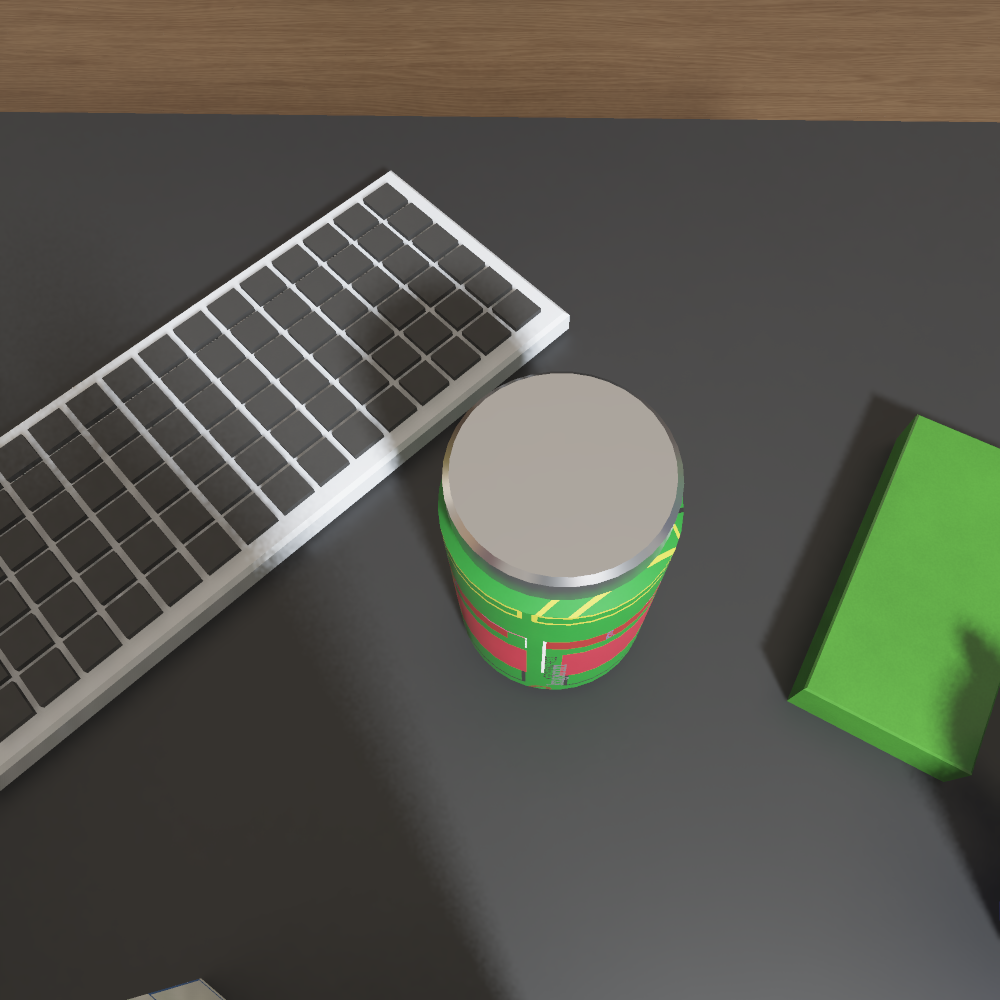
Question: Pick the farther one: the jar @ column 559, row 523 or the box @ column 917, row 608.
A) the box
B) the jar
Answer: A

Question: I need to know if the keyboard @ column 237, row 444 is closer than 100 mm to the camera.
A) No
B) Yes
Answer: A

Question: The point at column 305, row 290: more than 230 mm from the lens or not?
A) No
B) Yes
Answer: B

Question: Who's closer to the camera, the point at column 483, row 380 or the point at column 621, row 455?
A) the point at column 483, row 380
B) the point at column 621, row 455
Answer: B

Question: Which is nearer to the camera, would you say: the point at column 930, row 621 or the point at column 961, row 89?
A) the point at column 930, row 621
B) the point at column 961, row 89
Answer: A

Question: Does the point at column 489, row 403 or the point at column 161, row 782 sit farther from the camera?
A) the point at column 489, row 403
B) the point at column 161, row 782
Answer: B

